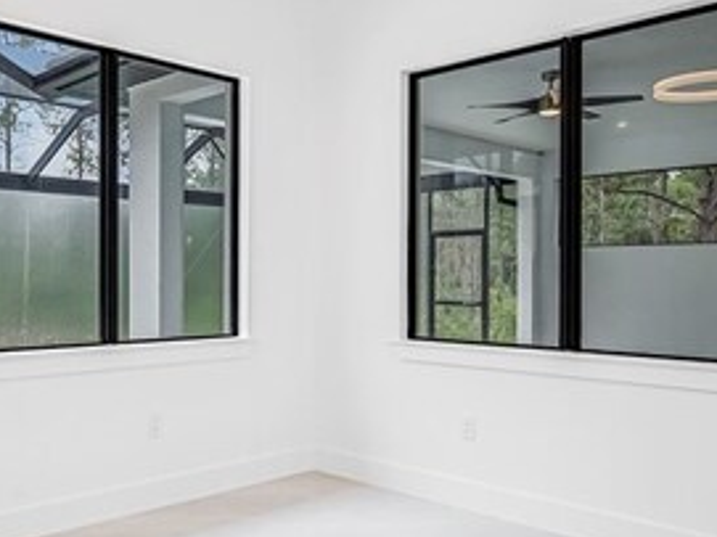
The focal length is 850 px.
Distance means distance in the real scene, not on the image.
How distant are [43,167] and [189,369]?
4.46ft

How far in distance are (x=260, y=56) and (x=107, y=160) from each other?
50.8 inches

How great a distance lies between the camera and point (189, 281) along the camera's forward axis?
187 inches

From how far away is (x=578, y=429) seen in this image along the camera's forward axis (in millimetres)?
4302

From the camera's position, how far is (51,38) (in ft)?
12.8

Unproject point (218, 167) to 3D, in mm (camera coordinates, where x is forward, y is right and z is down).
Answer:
(4915, -833, -588)

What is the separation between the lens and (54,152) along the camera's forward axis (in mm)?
3957

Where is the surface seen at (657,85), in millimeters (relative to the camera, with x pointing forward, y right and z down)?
(4259, 1311, -823)

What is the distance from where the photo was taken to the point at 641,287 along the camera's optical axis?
4229mm

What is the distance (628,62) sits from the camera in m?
4.34

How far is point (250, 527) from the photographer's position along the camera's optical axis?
4050 millimetres

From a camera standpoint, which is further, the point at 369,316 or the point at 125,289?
the point at 369,316

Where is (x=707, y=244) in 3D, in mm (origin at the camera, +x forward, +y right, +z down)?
(4075, 1468, -94)

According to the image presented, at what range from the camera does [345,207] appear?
5.31 meters

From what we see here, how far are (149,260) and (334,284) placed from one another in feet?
4.26

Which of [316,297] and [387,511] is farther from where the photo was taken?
[316,297]

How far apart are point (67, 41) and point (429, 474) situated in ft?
9.80

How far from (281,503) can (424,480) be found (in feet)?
2.69

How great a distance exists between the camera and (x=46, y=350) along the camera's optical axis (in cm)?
382

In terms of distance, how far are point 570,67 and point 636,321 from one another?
127 centimetres
